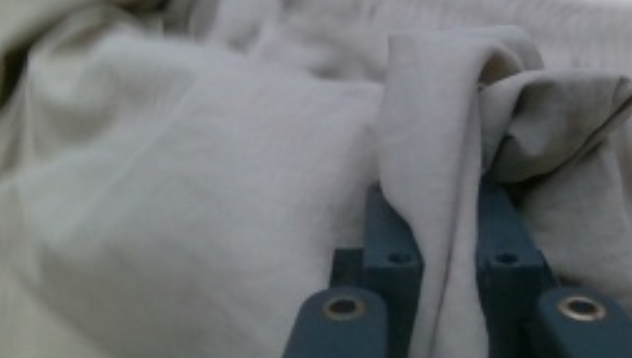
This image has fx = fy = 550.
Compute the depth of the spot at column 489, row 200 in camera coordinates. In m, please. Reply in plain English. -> Approximately 0.091 m.
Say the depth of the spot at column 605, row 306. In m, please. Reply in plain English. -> It's about 0.066 m away.
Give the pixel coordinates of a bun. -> This image doesn't seem to have a bun in it.
